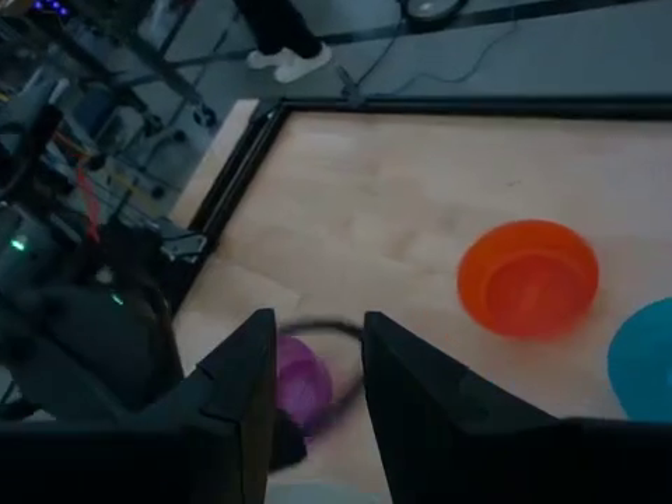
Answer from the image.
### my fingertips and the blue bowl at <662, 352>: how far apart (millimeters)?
404

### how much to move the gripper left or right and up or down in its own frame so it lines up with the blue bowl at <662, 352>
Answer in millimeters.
right 306 and down 147

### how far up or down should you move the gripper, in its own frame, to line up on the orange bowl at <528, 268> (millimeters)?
down 119

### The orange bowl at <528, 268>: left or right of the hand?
right

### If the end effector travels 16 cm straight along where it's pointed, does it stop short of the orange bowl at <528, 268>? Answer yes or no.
yes

